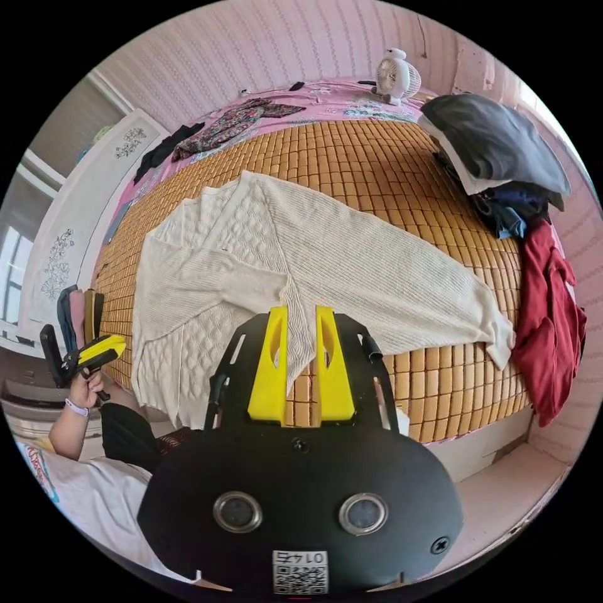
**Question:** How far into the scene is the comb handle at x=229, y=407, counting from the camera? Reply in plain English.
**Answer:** I don't see any comb handle in this image.

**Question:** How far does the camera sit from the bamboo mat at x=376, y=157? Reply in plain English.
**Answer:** The camera is 32.0 cm from the bamboo mat at x=376, y=157.

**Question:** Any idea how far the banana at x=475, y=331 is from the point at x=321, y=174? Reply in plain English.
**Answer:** I don't see a banana.

